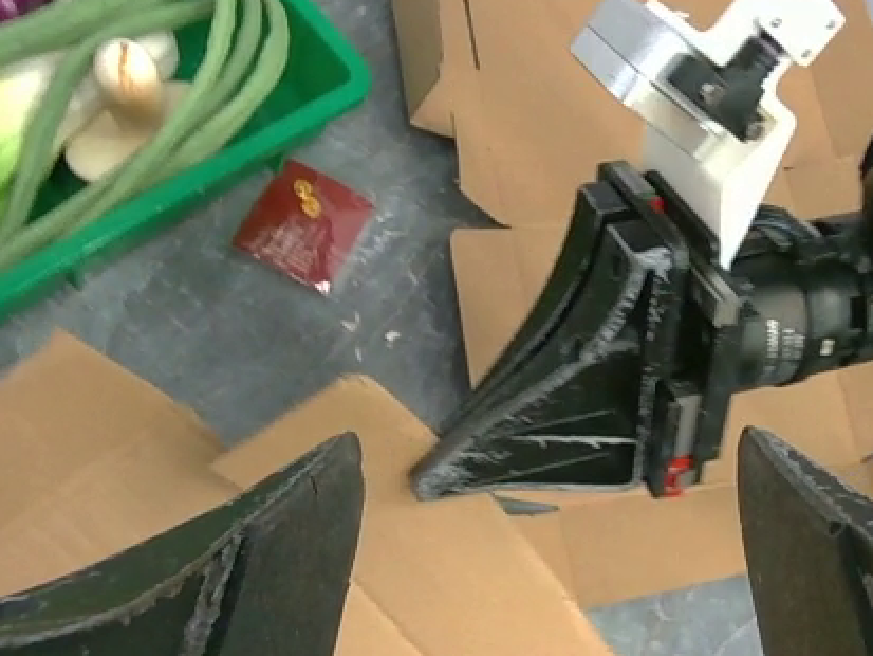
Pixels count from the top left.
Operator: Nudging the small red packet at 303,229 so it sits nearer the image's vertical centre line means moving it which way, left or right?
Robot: Right.
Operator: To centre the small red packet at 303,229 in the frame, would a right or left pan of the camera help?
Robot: Left.
